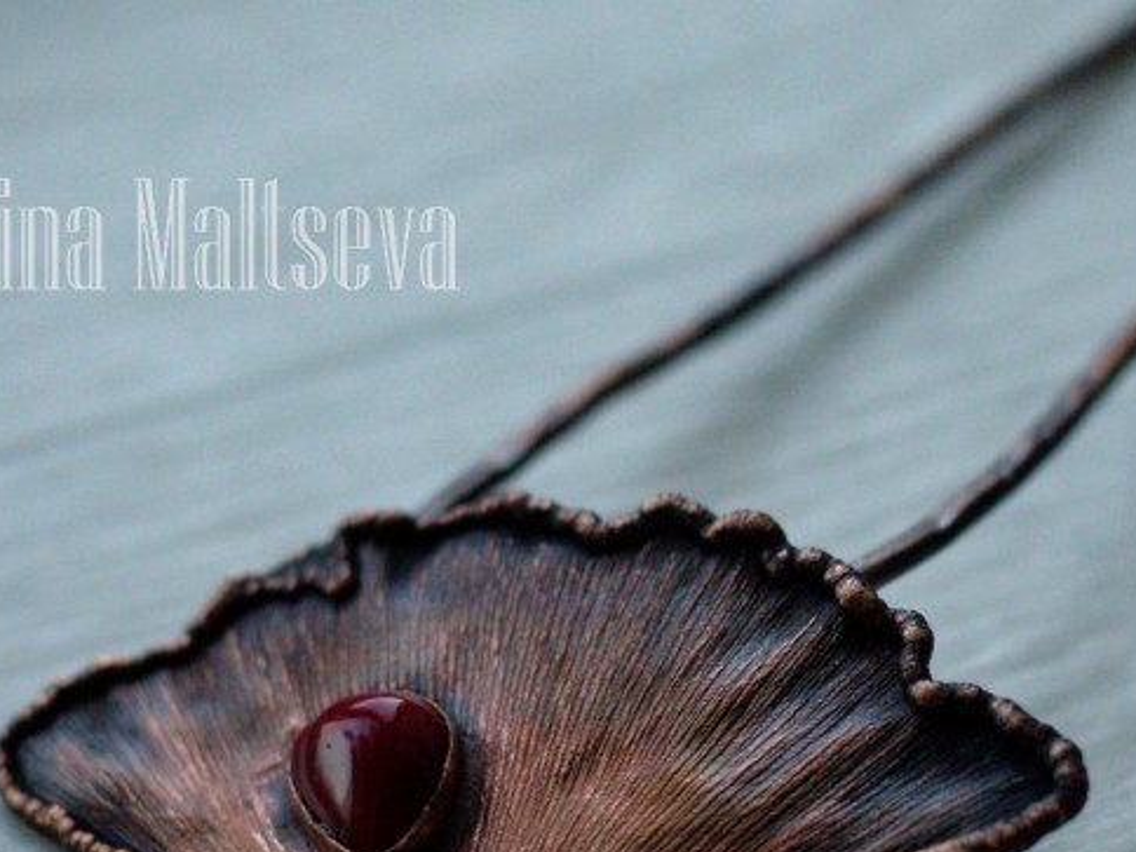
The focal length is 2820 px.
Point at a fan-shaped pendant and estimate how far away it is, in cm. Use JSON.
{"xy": [531, 759], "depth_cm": 15.6}
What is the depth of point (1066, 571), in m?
0.180
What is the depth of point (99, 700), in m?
0.165
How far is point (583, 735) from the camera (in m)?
0.156
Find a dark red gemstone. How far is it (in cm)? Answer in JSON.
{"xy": [374, 771], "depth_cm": 15.2}
